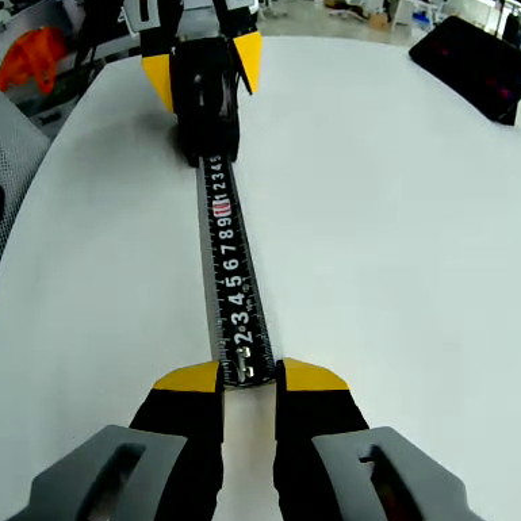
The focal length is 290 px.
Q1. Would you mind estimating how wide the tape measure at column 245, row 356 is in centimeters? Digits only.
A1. 2.3

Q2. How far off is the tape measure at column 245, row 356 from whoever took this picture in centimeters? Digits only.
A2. 11.6

